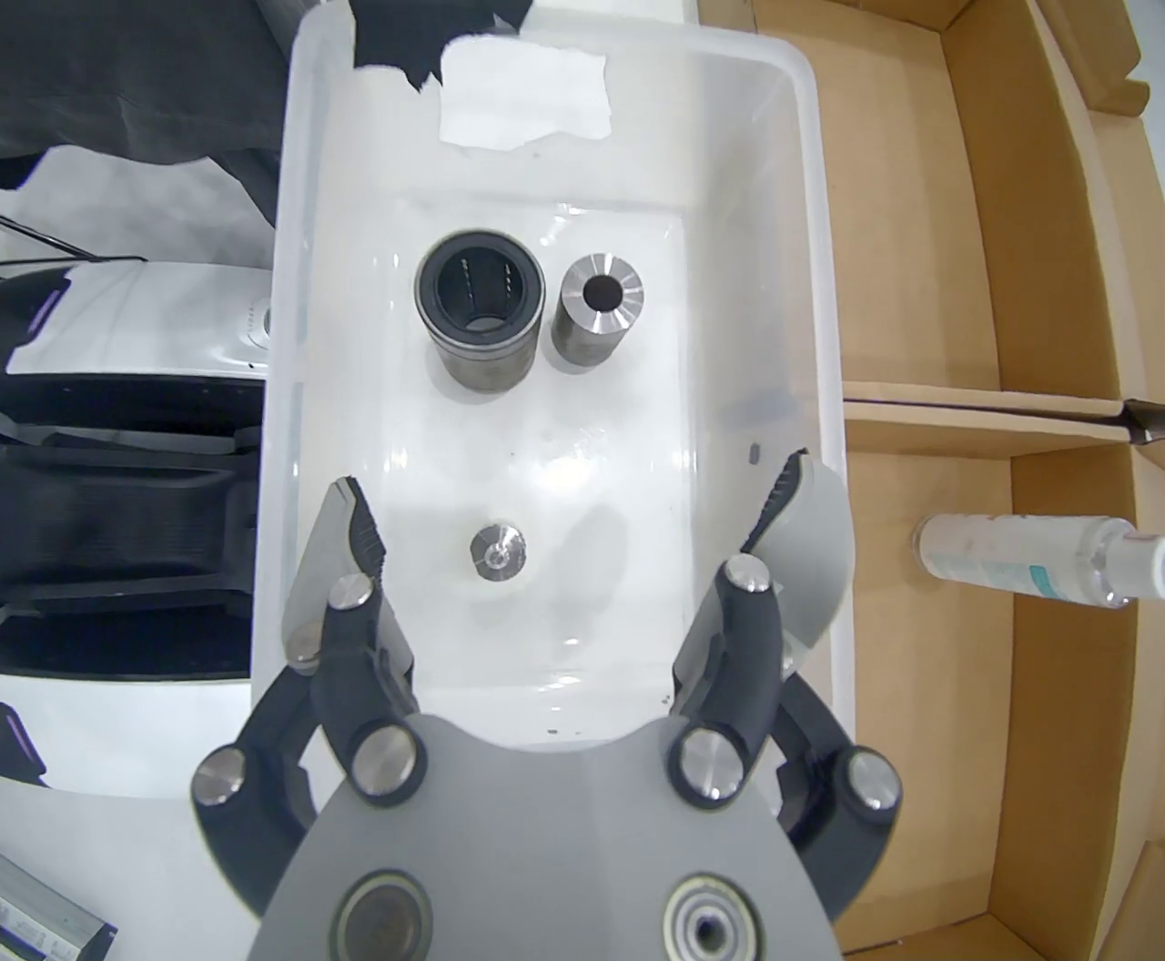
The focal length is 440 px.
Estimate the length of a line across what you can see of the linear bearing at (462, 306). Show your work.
Physical size ≈ 4.9 cm
Edges: (415, 299), (540, 319)
Size in pixels = √((540 - 415)² + (319 - 299)²) = 127 px
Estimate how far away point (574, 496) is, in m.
0.239
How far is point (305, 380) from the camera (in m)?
0.140
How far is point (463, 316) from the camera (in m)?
0.221
